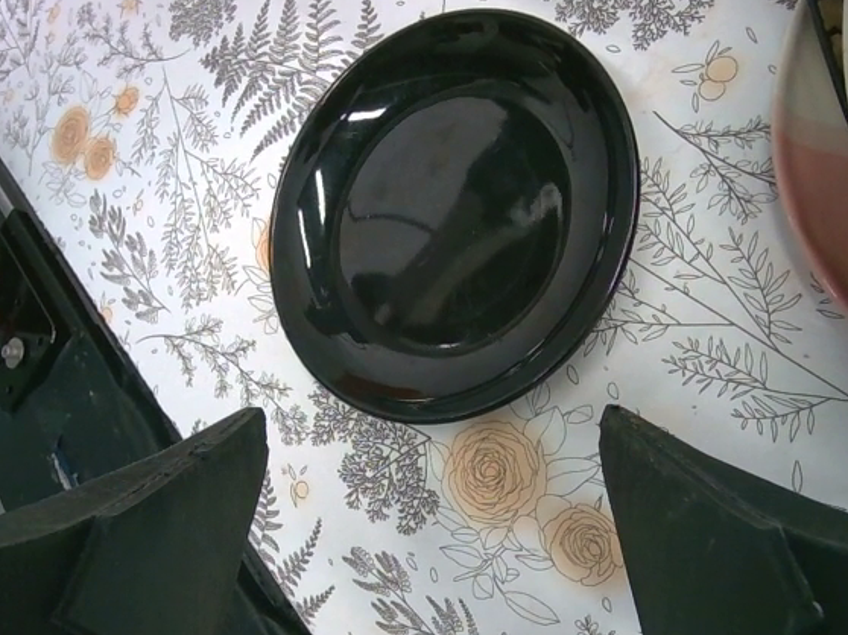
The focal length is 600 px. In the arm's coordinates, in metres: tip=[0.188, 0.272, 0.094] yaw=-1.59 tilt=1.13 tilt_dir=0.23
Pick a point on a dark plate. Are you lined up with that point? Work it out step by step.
Dark plate: pixel (456, 208)
Where the gripper would land if lowered straight down: (535, 435)
Gap right in the image ≈ -0.018 m
Gap up in the image ≈ 0.081 m
Image right, in the arm's axes = (cos(yaw), sin(yaw)) = (cos(-1.59), sin(-1.59)) = (-0.019, -1.000)
Image up, in the arm's axes = (-sin(yaw), cos(yaw)) = (1.000, -0.019)
Move = gap right × image right + gap up × image up = -0.018 × (-0.019, -1.000) + 0.081 × (1.000, -0.019) = (0.081, 0.016) m
Target = tip + move = (0.188, 0.272) + (0.081, 0.016) = (0.269, 0.288) m
Distance to move = √(0.081² + 0.016²) = 0.083 m
Lined up (within 0.02 m)? 0.083 ≥ 0.02, so no
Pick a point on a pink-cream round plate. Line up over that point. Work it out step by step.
Pink-cream round plate: pixel (838, 217)
Where the gripper would land if lowered straight down: (535, 435)
Gap right in the image ≈ 0.099 m
Gap up in the image ≈ 0.060 m
Image right, in the arm's axes = (cos(yaw), sin(yaw)) = (cos(-1.59), sin(-1.59)) = (-0.019, -1.000)
Image up, in the arm's axes = (-sin(yaw), cos(yaw)) = (1.000, -0.019)
Move = gap right × image right + gap up × image up = 0.099 × (-0.019, -1.000) + 0.060 × (1.000, -0.019) = (0.058, -0.100) m
Target = tip + move = (0.188, 0.272) + (0.058, -0.100) = (0.246, 0.172) m
Distance to move = √(0.058² + (-0.100)²) = 0.116 m
Lined up before moving (within 0.02 m)? 0.116 ≥ 0.02, so no
